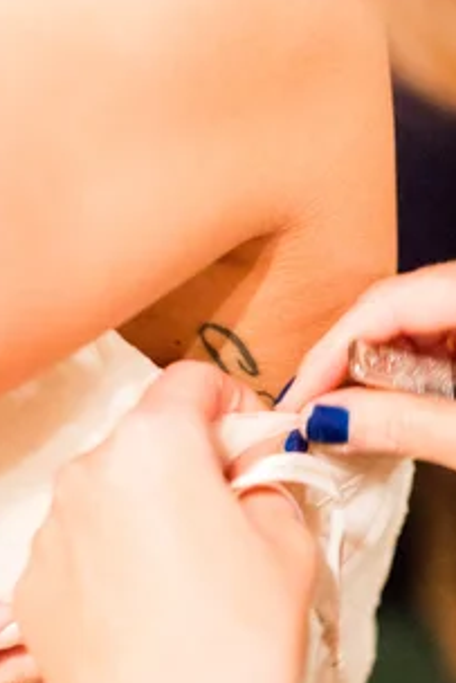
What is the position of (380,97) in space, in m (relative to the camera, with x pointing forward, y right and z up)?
(0.67, 0.07, 0.11)

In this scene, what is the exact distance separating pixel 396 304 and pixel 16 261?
0.20 metres

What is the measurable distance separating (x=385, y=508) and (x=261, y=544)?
19 centimetres

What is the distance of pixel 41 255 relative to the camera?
57 centimetres

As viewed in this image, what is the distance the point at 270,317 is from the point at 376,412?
81mm

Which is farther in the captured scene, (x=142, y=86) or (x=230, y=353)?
(x=230, y=353)

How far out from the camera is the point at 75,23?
0.55m

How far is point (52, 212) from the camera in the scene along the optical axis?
1.85 feet

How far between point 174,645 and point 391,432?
18cm

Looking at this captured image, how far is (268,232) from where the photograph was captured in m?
0.67

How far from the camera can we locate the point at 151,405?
61cm

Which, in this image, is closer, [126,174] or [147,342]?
[126,174]

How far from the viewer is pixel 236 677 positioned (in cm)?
51

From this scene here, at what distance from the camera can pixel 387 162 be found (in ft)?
2.31

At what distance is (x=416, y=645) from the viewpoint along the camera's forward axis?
2.21 m

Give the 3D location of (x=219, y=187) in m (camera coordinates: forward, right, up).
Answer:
(0.61, 0.00, 0.06)

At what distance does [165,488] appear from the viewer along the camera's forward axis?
563 millimetres

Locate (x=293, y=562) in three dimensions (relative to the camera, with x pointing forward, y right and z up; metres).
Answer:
(0.56, 0.02, -0.08)

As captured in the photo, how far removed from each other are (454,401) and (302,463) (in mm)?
103

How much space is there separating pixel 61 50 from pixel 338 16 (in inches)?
5.1
